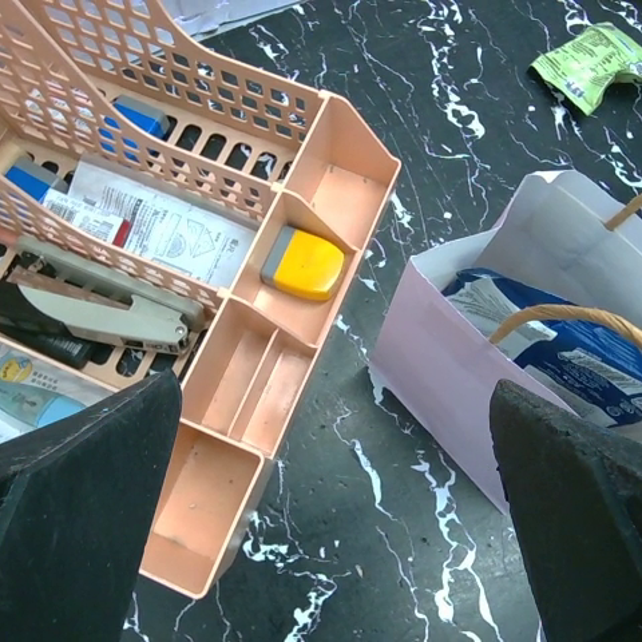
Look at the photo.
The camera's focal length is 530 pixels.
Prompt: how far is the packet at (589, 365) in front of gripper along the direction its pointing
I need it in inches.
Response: Approx. 2.8in.

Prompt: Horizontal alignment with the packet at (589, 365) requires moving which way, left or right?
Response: The packet at (589, 365)? right.

